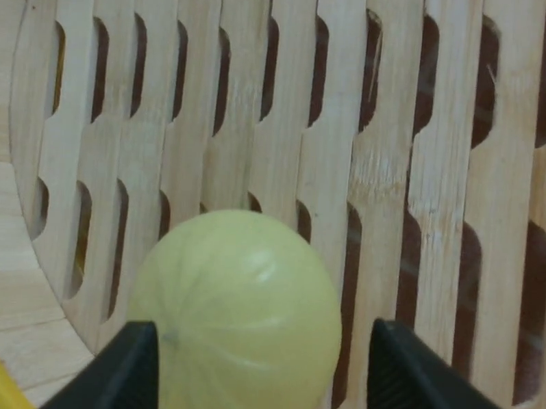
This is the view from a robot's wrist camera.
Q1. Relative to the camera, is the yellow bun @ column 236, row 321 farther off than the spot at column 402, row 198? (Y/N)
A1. N

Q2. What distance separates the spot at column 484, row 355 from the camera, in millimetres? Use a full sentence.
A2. Measured from the camera, the spot at column 484, row 355 is 150 mm away.

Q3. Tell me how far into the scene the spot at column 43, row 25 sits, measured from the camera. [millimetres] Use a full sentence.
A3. Measured from the camera, the spot at column 43, row 25 is 197 mm away.

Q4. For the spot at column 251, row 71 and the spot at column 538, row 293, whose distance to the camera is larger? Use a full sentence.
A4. In this photo, of the spot at column 251, row 71 and the spot at column 538, row 293, the more distant one is the spot at column 251, row 71.

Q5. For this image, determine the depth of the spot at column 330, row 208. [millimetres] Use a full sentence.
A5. As far as I can tell, the spot at column 330, row 208 is 165 mm from the camera.

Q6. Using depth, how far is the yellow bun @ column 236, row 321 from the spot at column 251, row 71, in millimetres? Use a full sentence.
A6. The distance of the yellow bun @ column 236, row 321 from the spot at column 251, row 71 is about 76 mm.

